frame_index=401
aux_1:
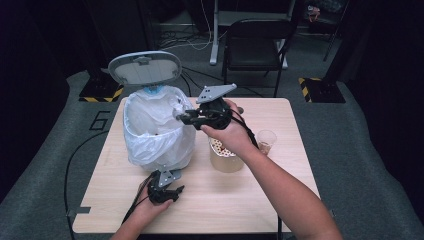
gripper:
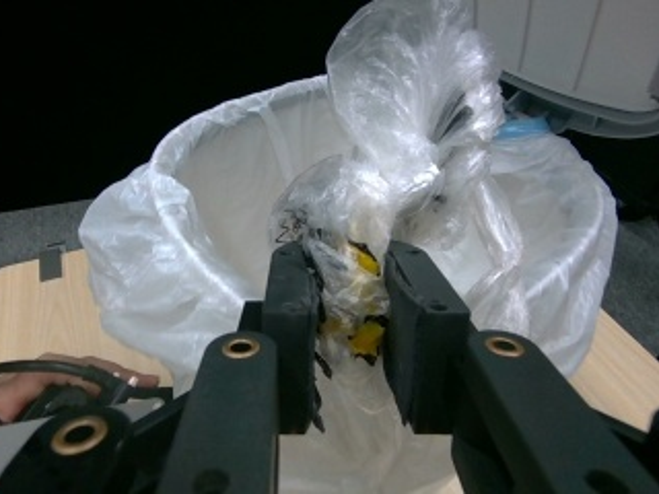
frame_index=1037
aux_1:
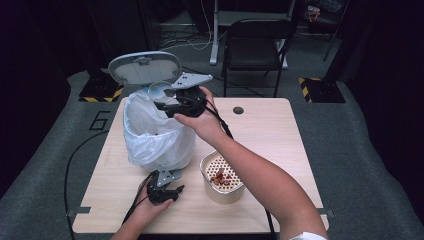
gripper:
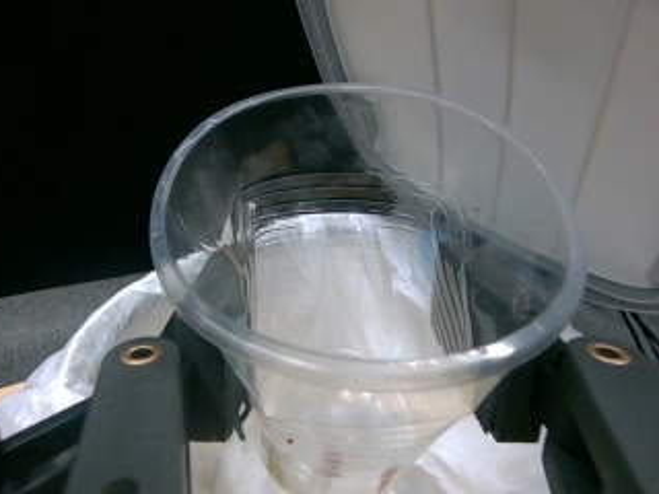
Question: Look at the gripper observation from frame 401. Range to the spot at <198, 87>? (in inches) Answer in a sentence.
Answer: Along the camera's viewing axis, the spot at <198, 87> is 41.5 inches out.

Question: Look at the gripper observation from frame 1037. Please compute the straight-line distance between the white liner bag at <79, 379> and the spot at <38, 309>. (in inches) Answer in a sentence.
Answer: In the real scene, the white liner bag at <79, 379> and the spot at <38, 309> are separated by 51.9 inches, point to point.

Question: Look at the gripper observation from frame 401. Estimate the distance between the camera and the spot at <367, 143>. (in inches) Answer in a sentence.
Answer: The spot at <367, 143> sits 4.7 inches from the camera.

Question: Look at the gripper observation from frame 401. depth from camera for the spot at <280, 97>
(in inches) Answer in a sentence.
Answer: The camera is separated from the spot at <280, 97> by 10.5 inches.

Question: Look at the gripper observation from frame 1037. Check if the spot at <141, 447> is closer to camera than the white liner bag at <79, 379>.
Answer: Yes.

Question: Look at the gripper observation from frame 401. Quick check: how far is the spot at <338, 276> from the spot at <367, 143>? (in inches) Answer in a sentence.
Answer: The direct distance between the spot at <338, 276> and the spot at <367, 143> works out to 1.6 inches.

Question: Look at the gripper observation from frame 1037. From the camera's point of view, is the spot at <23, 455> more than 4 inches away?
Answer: No.

